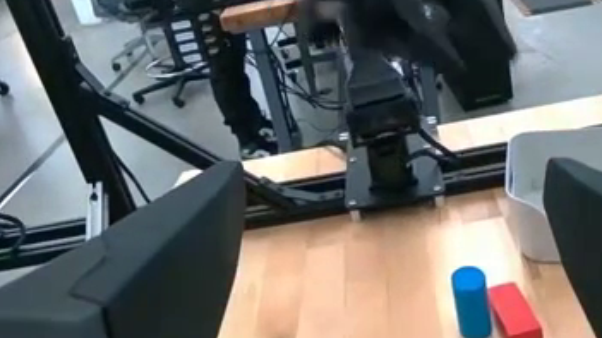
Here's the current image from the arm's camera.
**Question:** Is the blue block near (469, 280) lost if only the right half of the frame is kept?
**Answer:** no

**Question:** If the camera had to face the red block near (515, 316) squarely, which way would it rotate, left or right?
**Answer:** right

